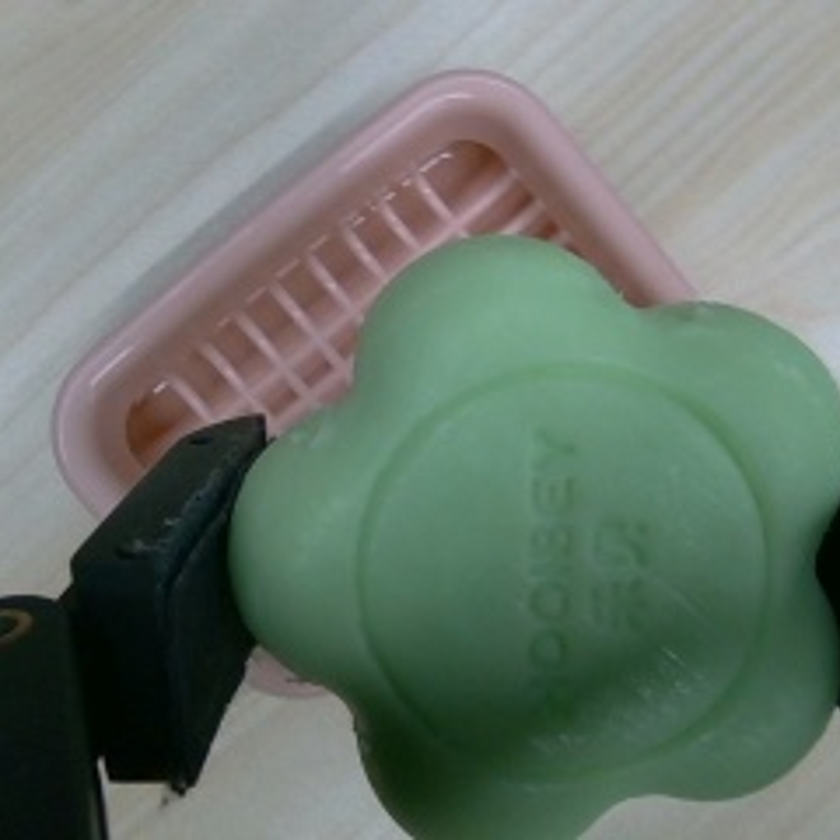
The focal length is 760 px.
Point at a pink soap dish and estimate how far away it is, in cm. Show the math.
Location: (285, 330)
Edges: (75, 368), (596, 173)
Apparent size = sqrt((596 - 75)^2 + (368 - 173)^2) = 556 px
Real size ≈ 11.2 cm
Depth = focal length * real size / apparent size = 760 * 11.2 / 556 = 15.3 cm
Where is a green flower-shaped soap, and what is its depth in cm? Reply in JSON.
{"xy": [544, 554], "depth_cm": 7.1}
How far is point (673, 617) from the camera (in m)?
0.073
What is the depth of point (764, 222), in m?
0.190
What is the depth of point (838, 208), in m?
0.191
